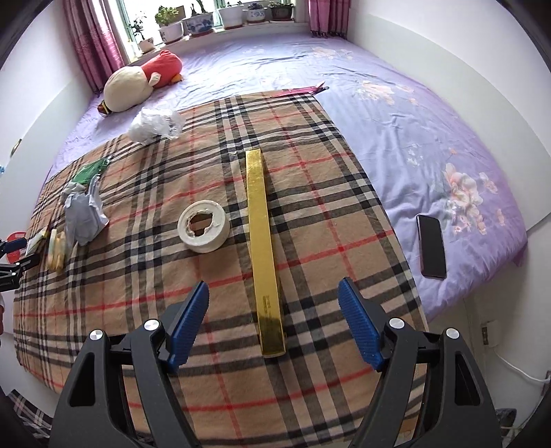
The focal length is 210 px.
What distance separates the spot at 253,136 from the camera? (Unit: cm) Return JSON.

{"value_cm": 21.0}

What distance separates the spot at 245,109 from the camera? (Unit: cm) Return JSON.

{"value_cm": 24.4}

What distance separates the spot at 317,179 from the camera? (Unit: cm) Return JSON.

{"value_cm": 17.6}

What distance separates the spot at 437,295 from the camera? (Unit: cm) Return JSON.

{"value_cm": 33.9}

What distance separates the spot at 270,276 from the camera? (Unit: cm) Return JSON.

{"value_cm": 12.1}

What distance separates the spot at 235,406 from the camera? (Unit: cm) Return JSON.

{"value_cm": 9.6}

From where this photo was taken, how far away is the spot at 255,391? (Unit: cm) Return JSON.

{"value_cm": 10.2}

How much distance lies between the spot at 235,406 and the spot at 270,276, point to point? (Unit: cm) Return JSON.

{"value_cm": 9.1}

